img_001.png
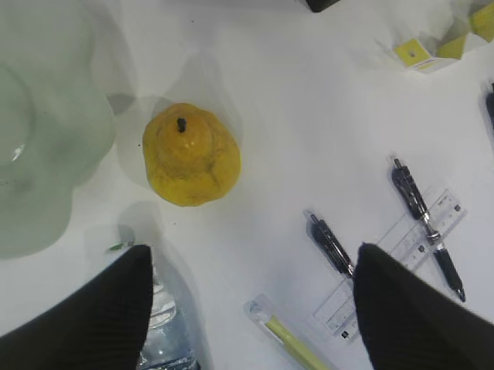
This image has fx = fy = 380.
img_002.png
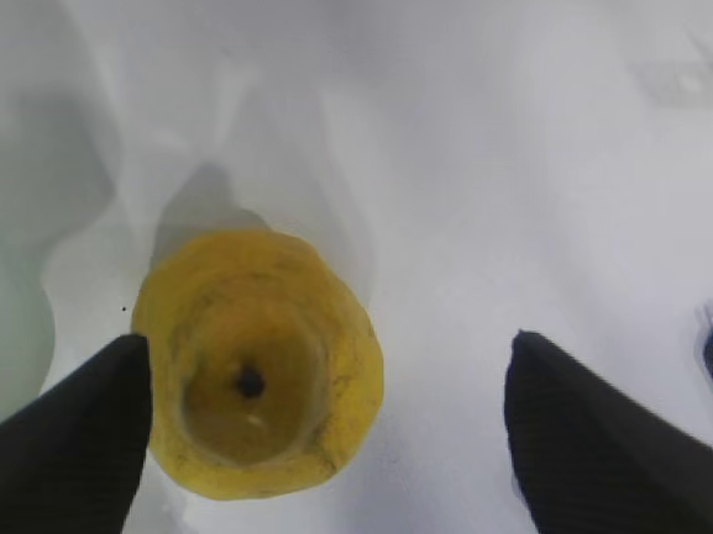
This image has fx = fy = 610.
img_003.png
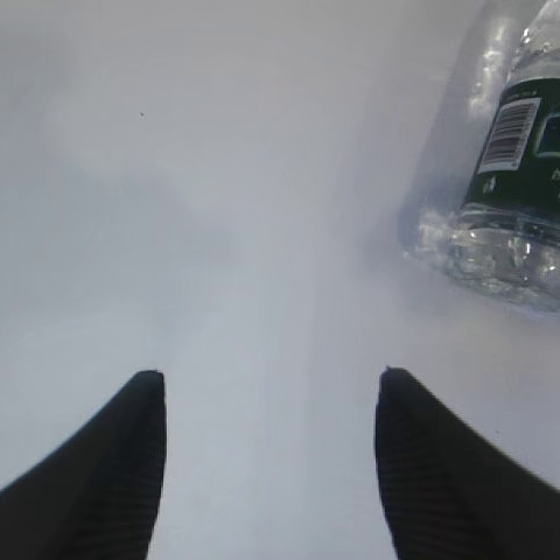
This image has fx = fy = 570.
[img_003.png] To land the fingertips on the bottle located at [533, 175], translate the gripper 10.3 centimeters right, 2.3 centimeters up and 12.0 centimeters forward.
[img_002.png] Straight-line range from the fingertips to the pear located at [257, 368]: 1.4 centimeters.
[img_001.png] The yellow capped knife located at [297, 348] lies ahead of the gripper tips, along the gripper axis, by 14.2 centimeters.
